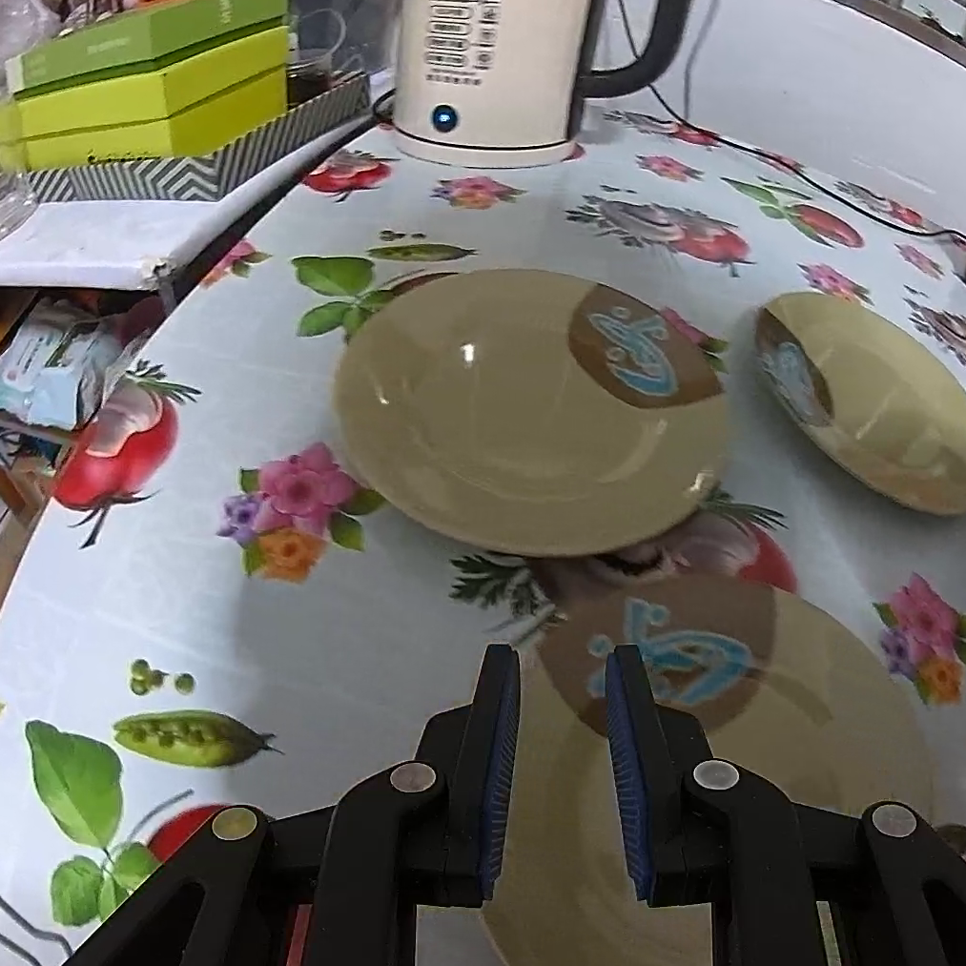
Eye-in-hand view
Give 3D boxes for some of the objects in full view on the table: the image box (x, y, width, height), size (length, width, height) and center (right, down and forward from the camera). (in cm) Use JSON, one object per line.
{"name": "beige plate", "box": [336, 270, 394, 286], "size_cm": [14.4, 14.0, 1.8], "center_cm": [2.0, -3.2, 22.3]}

